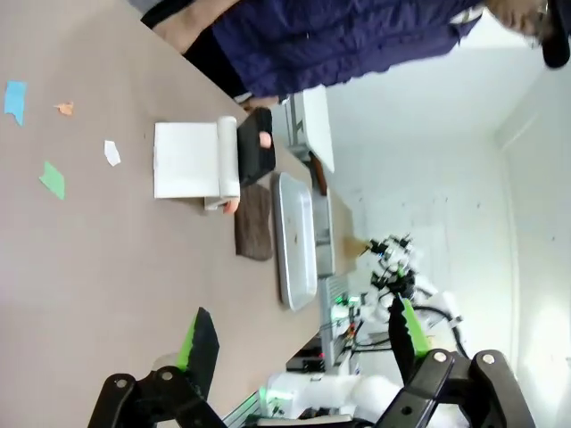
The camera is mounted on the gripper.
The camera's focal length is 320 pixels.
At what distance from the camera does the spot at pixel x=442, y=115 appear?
3.00 meters.

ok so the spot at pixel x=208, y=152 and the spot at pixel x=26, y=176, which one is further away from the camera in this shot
The spot at pixel x=208, y=152.

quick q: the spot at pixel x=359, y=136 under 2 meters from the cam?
No.

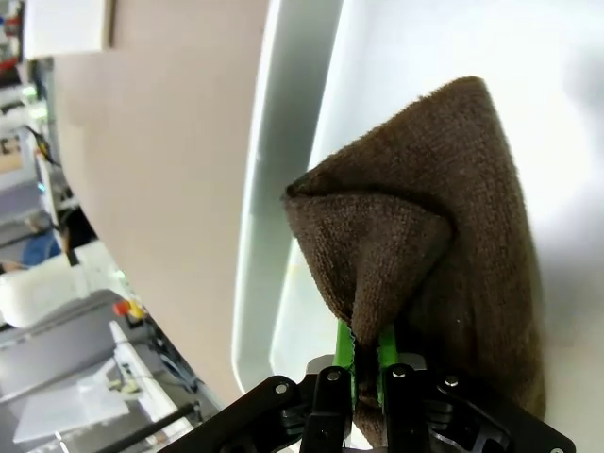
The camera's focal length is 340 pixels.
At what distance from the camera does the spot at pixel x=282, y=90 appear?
0.14 meters.

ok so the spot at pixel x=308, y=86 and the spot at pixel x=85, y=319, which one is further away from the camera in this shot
The spot at pixel x=85, y=319.

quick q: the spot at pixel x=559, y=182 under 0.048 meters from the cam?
No.

